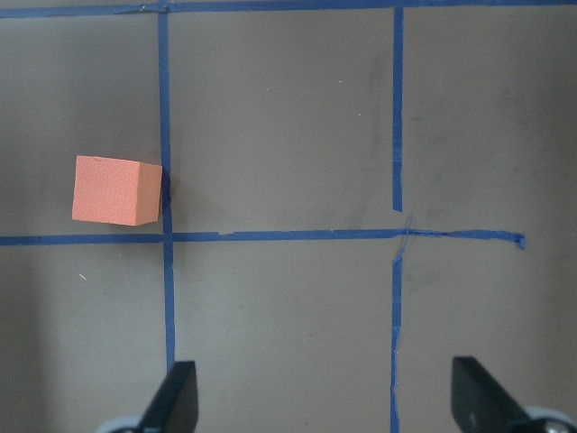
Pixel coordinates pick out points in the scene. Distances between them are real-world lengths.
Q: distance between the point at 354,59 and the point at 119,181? about 25.7 centimetres
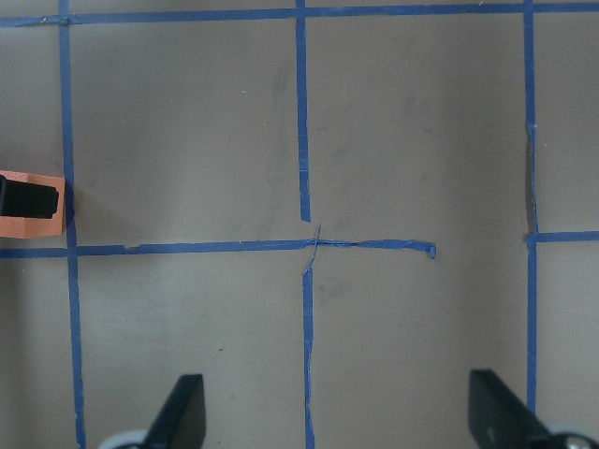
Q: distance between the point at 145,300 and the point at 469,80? about 40.1 centimetres
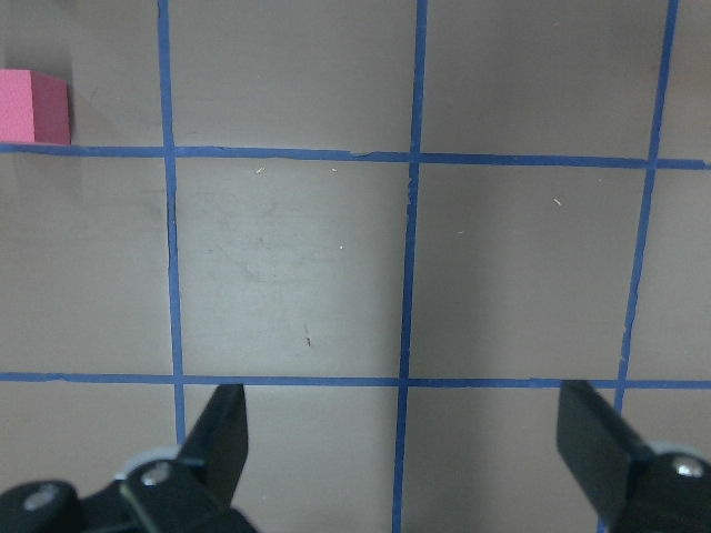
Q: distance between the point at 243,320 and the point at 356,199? about 17.0 centimetres
